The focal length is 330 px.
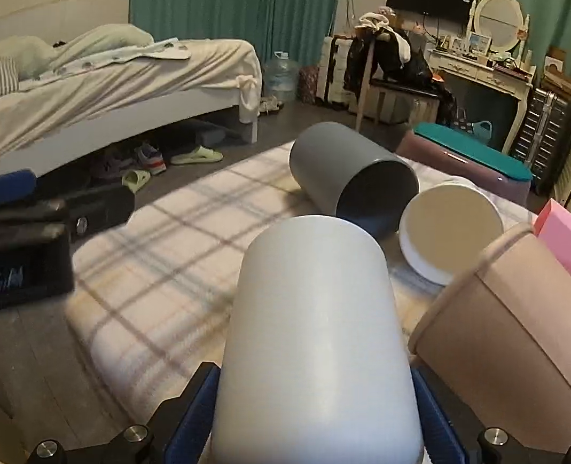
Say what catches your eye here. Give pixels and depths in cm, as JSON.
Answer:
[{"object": "white cup", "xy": [317, 362], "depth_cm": 8.3}]

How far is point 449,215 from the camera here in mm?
192

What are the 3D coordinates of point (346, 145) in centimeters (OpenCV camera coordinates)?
(4.4, -6.5, 23.5)

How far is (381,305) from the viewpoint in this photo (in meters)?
0.107

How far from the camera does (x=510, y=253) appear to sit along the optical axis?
10.7cm

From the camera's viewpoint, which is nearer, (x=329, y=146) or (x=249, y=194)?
(x=329, y=146)

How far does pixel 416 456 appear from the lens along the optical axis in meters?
0.068

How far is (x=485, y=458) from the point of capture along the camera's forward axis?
54 millimetres

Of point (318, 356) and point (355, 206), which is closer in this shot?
point (318, 356)

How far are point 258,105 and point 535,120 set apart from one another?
171.1 centimetres

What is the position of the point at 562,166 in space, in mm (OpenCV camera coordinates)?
(1834, -537, 1617)

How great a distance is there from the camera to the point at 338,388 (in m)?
0.077

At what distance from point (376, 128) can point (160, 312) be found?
2383 millimetres

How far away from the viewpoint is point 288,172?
0.341 m

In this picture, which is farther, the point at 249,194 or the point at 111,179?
the point at 111,179

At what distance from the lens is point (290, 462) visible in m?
0.065

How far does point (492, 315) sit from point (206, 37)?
3.515 metres

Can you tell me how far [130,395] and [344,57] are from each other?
276.6 cm
